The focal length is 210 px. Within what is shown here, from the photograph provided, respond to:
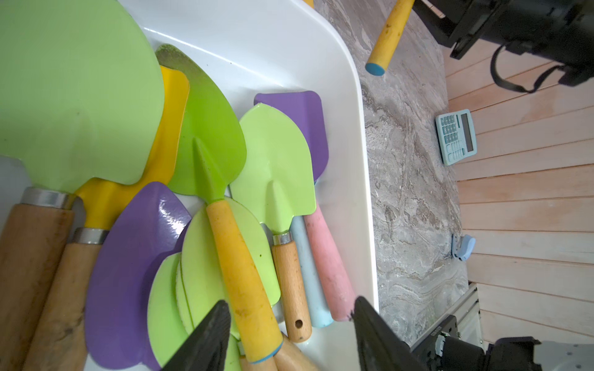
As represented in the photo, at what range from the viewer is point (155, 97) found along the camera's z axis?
0.443 ft

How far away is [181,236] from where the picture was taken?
0.474ft

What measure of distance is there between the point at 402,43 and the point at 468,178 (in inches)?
16.19

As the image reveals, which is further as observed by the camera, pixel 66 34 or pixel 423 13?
pixel 423 13

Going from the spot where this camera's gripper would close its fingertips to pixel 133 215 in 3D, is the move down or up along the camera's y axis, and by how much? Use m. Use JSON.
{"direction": "up", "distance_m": 0.036}

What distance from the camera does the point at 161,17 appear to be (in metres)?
0.14

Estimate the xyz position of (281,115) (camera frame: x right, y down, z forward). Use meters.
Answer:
(-0.008, -0.058, 0.173)

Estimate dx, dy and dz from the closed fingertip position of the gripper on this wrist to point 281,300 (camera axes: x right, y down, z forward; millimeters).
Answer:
(-9, 44, 94)

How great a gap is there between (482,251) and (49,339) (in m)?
0.81

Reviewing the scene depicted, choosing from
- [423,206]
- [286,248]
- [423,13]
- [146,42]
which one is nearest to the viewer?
[146,42]

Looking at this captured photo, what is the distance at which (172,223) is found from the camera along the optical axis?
14.1cm

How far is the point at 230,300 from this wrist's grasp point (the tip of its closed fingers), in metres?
0.06

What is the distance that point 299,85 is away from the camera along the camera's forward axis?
21.9 centimetres

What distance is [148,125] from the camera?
0.13 metres

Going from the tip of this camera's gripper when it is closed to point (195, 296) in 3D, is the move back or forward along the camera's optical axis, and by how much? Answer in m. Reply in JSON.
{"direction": "forward", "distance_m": 0.045}

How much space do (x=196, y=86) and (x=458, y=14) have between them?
0.26 metres

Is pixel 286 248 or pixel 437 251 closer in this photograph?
pixel 286 248

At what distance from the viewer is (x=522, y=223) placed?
52.2cm

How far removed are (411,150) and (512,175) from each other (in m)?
0.35

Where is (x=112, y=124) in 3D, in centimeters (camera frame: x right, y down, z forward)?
(-10.5, -3.6, 12.1)

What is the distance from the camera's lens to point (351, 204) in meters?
0.19

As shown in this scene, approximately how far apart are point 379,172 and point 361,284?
20.0 centimetres

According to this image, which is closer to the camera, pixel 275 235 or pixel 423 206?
pixel 275 235

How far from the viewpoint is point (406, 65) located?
1.429 ft

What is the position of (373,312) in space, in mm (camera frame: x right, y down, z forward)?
(32, 45, 81)

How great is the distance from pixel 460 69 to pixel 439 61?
0.09 m

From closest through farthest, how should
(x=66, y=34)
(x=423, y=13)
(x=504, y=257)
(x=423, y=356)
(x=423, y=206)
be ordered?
(x=66, y=34), (x=423, y=13), (x=423, y=356), (x=423, y=206), (x=504, y=257)
